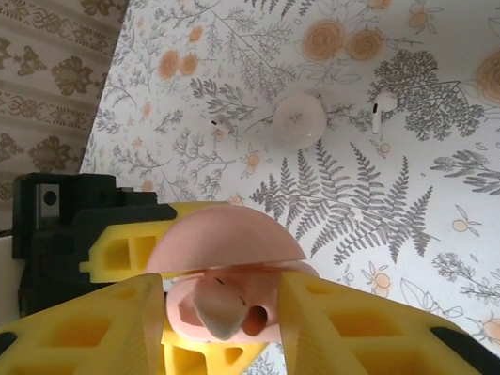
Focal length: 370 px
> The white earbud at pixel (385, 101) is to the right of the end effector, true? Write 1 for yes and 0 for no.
1
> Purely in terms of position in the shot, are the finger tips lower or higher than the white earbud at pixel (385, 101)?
In the shot, the finger tips appear lower than the white earbud at pixel (385, 101).
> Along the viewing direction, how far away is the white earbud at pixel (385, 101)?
I'd say 280 mm.
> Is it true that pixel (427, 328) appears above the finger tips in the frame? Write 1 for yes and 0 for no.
0.
